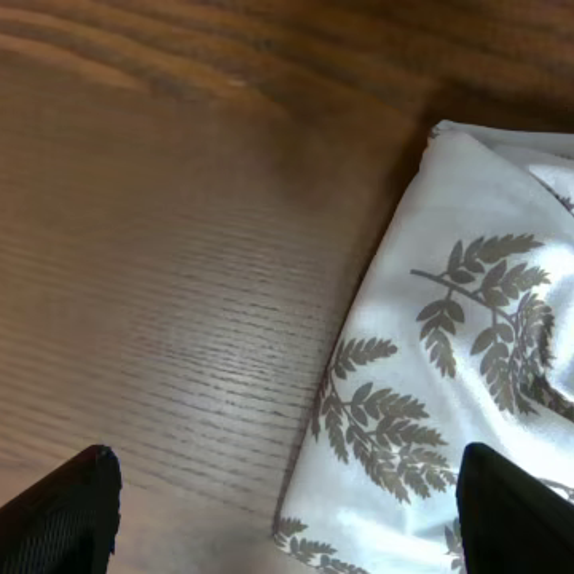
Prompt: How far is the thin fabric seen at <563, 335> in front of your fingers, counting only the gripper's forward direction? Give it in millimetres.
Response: 62 mm.

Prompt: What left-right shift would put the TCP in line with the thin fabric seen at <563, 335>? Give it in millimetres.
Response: Right by 86 mm.

